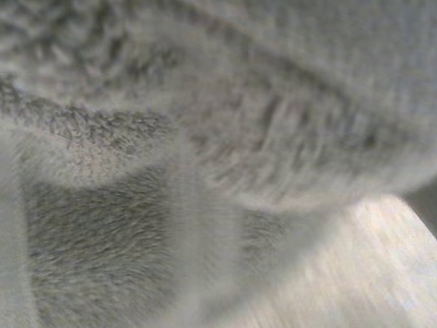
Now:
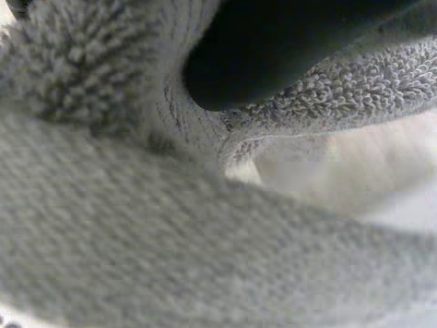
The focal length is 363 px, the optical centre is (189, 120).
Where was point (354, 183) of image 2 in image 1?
out of view
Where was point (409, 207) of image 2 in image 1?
out of view
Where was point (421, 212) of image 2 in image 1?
out of view
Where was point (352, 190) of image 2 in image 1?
out of view
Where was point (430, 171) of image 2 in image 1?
out of view
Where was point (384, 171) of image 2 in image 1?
out of view
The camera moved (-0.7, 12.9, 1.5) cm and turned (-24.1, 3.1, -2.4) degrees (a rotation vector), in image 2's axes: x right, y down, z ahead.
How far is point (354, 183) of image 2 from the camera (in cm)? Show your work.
In image 1: out of view, so can't triangulate
Depth ≈ 61.7 cm
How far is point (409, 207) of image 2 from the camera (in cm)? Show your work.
In image 1: out of view, so can't triangulate
Depth ≈ 61.4 cm
